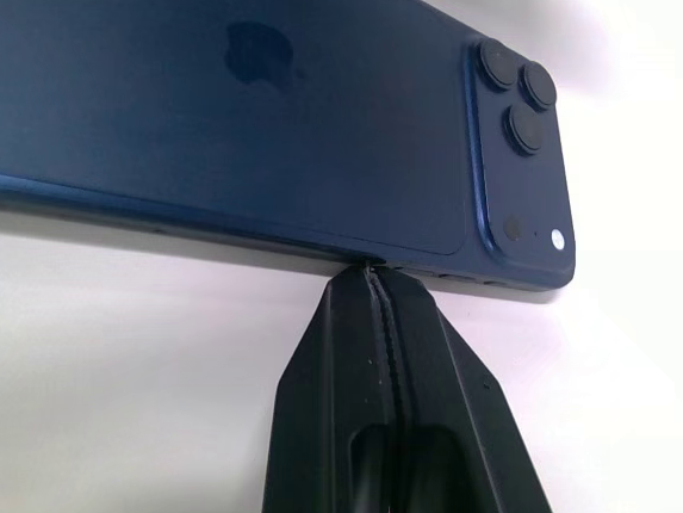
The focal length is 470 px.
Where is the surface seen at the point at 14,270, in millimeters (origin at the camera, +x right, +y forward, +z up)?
(-51, 71, -2)

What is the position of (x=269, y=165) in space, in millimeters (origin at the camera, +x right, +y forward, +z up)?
(-13, 87, 17)

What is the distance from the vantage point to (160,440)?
7.9 cm

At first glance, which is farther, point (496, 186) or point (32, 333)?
point (496, 186)

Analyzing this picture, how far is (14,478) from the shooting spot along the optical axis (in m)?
0.067

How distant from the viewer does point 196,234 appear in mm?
81

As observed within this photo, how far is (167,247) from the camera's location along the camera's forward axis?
8.1 cm

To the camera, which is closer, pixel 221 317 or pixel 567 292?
pixel 221 317

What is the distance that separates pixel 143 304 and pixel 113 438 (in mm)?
22

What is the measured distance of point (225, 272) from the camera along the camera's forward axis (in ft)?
0.280

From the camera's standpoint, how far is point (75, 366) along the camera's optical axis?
7.6cm

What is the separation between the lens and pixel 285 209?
0.286ft

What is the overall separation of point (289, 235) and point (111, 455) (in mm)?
47

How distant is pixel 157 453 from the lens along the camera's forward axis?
7.8 cm

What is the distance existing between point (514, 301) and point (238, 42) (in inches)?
3.61

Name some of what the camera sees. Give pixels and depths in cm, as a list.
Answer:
- phone (248, 106): 8.8 cm

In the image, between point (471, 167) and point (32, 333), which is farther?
point (471, 167)

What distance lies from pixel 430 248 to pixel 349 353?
4.4 cm
